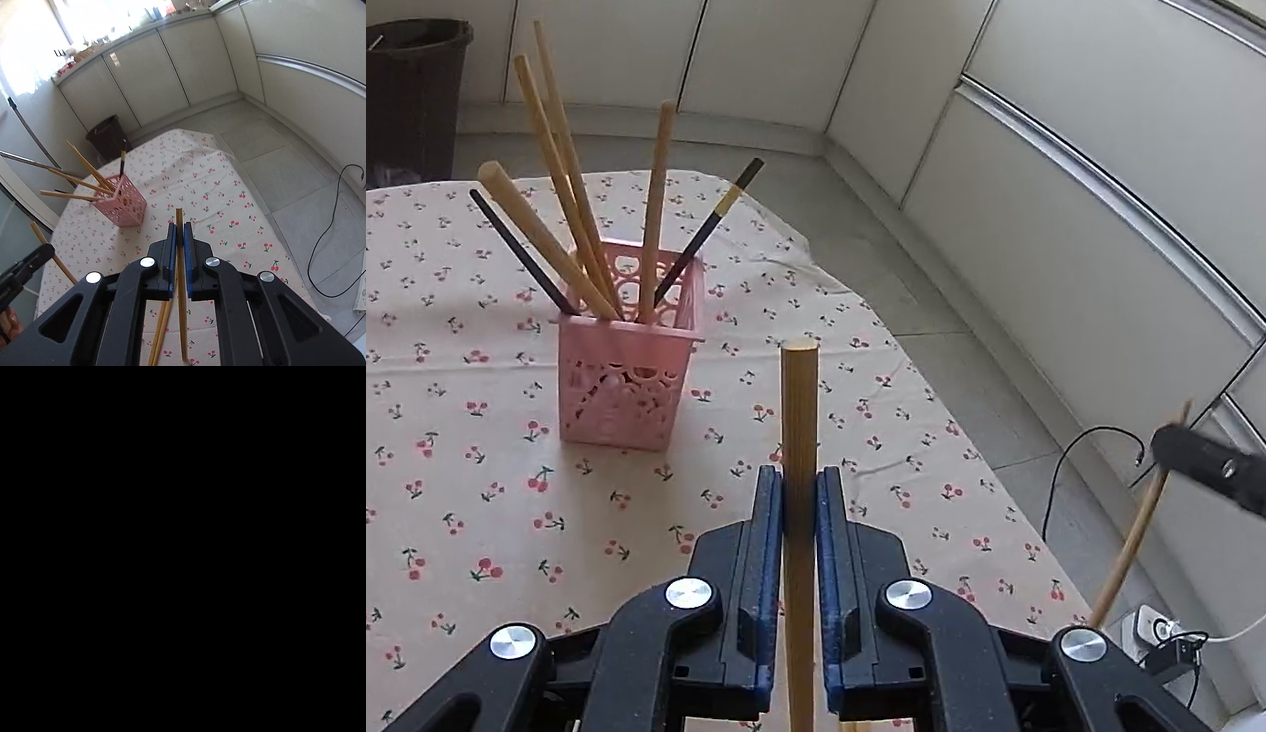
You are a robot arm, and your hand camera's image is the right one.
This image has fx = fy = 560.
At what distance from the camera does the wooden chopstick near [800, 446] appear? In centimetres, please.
~11.8cm

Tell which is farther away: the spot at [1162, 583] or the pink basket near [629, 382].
the spot at [1162, 583]

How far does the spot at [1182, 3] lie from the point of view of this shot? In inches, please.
~21.7in

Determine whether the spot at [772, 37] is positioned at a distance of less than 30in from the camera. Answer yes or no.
no

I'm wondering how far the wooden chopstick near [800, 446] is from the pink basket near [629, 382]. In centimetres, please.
~19.5cm

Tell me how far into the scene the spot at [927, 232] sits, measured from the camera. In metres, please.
~1.104m

